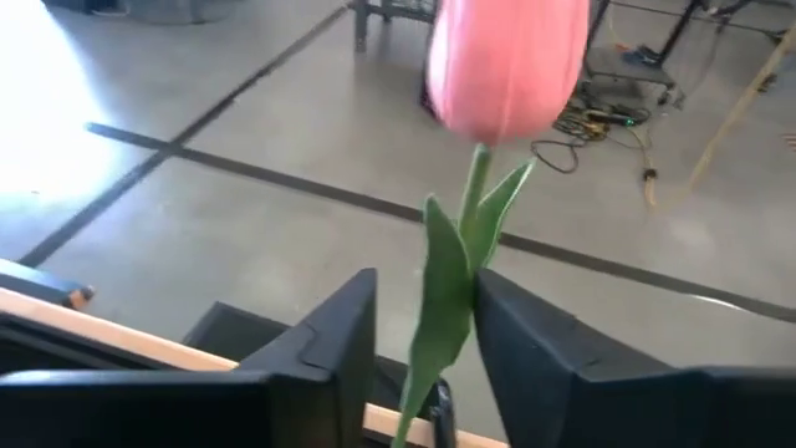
From the wrist camera view, how far is the pink tulip at <510, 42> from the fingertips? Roughly is fine. -> 63 mm
how much to move the arm left or right and up or down so it lines up with the leaf at <445, 306>
Roughly is fine. -> right by 3 mm; down by 3 mm
If I'm looking through this camera, how far away is the leaf at <445, 306>? Roughly is fine. -> 107 mm
